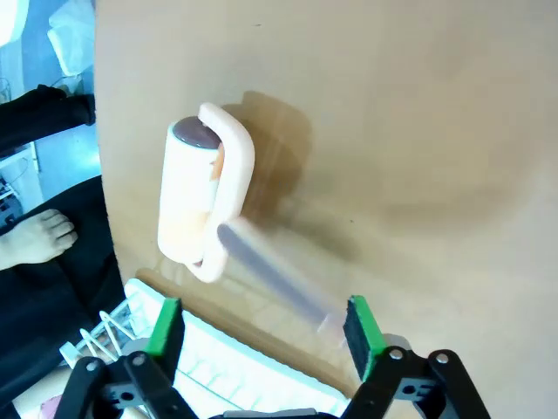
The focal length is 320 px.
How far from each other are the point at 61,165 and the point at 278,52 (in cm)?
268.7

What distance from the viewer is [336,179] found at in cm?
19.1

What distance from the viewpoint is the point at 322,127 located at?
17.8cm

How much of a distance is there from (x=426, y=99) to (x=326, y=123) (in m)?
0.059

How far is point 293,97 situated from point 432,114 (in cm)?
8.0

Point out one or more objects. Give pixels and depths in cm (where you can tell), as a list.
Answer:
- roller [196, 202]: 20.0 cm
- rack [209, 362]

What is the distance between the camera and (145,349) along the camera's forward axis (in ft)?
0.326

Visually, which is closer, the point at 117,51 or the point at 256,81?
the point at 256,81

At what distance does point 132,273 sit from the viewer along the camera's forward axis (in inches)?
15.98

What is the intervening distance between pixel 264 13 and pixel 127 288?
0.366 metres

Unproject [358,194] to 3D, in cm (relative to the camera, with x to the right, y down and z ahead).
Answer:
(4.8, -1.3, 18.8)

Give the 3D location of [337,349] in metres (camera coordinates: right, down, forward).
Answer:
(0.053, 0.122, 0.271)

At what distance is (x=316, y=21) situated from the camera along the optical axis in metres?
0.146

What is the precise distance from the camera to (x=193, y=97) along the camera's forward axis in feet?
0.696

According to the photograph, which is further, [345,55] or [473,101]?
[345,55]

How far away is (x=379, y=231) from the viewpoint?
192 mm

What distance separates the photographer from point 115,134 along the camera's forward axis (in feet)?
0.927

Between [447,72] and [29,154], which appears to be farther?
[29,154]
